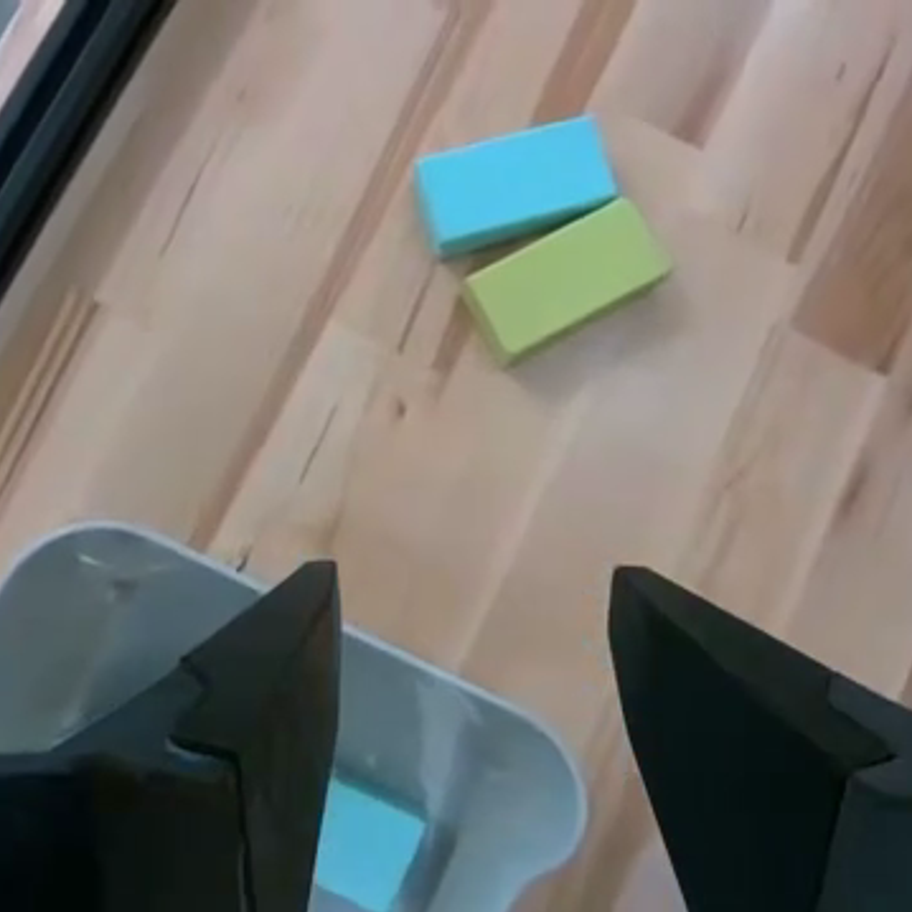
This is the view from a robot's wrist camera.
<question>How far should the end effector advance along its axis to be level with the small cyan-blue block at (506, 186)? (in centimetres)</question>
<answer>About 18.2 centimeters, forward only.</answer>
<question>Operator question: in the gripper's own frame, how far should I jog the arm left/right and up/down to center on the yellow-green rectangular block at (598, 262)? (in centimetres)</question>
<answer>Shift 4.5 centimeters right and 2.6 centimeters up.</answer>
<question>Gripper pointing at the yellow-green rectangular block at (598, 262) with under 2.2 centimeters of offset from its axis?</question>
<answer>No</answer>
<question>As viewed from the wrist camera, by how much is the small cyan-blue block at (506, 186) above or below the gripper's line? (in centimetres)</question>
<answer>4.9 centimeters up relative to the gripper axis.</answer>
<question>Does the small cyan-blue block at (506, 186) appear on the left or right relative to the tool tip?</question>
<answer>Hmm, right.</answer>
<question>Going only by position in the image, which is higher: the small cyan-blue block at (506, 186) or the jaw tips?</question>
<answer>In the image, the small cyan-blue block at (506, 186) appears higher than the jaw tips.</answer>
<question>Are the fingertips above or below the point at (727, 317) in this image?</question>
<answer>In the image, the fingertips are below the point at (727, 317).</answer>
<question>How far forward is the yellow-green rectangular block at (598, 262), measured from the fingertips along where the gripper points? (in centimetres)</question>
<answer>17.3 centimeters in the pointing direction.</answer>
